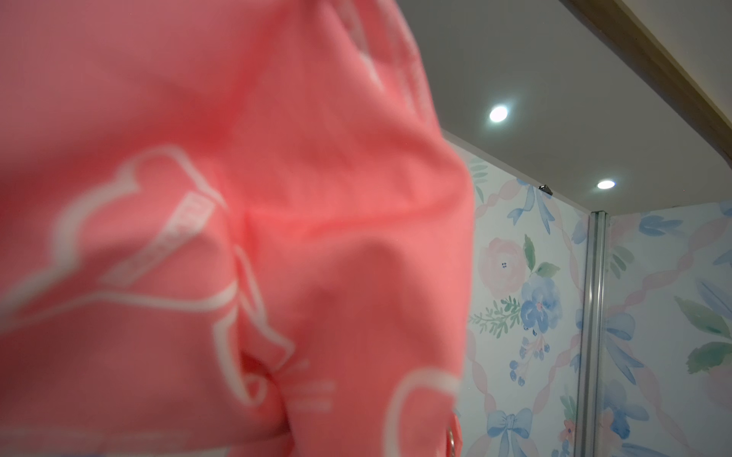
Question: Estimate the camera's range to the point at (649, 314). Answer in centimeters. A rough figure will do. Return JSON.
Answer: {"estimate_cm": 62}

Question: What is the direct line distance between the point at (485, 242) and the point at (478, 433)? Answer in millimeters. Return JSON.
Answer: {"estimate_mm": 390}

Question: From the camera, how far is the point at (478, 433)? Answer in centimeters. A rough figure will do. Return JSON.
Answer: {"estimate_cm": 55}

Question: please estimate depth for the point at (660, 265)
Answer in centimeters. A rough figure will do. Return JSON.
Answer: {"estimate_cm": 63}

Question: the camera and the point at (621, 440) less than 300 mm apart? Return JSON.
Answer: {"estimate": false}

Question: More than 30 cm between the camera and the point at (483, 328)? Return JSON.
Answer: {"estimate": true}

